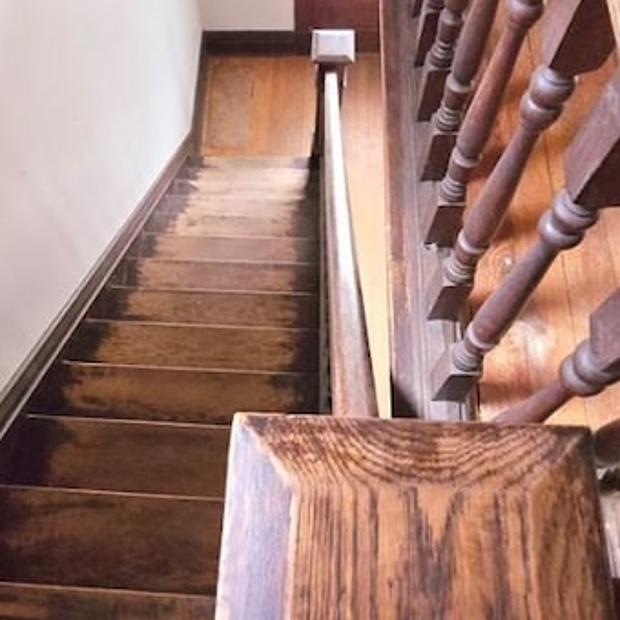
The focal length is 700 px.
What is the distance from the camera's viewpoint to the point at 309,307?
242 cm

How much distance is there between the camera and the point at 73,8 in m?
2.16

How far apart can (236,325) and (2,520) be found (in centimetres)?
103

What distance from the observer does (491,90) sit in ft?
3.01

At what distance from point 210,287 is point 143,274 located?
307 millimetres

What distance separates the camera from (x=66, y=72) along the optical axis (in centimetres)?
210

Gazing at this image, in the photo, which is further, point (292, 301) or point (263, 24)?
point (263, 24)

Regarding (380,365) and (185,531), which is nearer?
(185,531)

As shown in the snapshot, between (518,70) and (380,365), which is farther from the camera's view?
(380,365)

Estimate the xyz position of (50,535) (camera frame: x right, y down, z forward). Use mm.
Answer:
(-549, 473, 1483)

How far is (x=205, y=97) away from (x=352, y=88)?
3.54ft

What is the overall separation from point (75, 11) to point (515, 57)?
1.77m

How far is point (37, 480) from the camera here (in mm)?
1695

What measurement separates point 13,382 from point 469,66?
130 centimetres

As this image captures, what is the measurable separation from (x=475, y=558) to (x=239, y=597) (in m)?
0.12

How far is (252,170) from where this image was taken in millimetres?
4364

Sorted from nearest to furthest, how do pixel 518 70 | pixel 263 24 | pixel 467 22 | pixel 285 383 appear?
pixel 467 22 → pixel 518 70 → pixel 285 383 → pixel 263 24

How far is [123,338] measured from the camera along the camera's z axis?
7.38ft

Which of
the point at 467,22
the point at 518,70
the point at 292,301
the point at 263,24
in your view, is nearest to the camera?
the point at 467,22

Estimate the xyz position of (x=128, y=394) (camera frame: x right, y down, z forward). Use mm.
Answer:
(-505, 233, 1944)

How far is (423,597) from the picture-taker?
0.34 metres

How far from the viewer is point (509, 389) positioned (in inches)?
43.7

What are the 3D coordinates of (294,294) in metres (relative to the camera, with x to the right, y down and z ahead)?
(-0.06, -0.06, 2.48)
